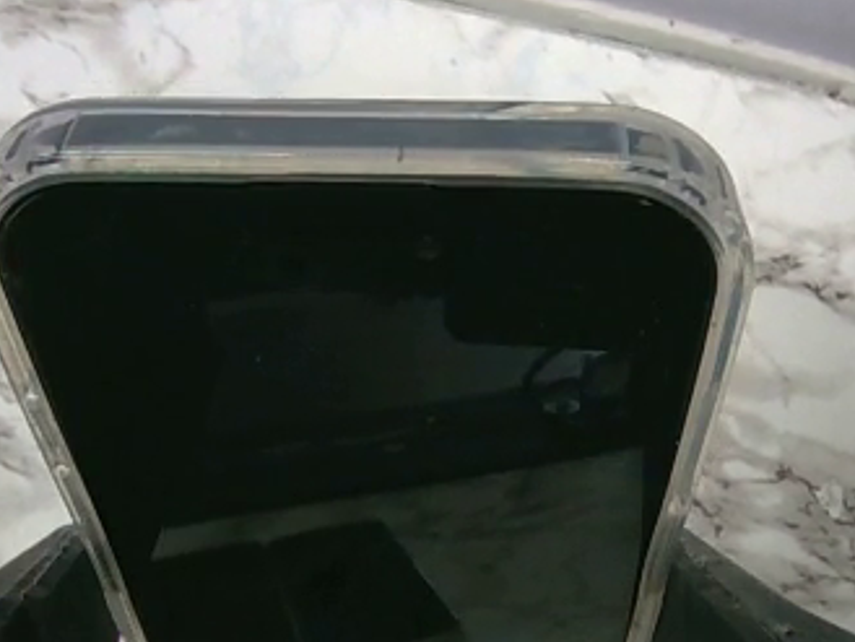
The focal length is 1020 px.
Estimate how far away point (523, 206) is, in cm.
9.1
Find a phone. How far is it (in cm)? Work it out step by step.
Location: (362, 440)
Opposite edges: (51, 464), (695, 469)
Size in pixels = √((695 - 51)² + (469 - 464)²) = 644 px
Real size ≈ 7.4 cm
Distance = focal length · real size / size in pixels = 1020 · 7.4 / 644 = 11.7 cm
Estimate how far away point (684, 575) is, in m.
0.124
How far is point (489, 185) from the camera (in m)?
0.090
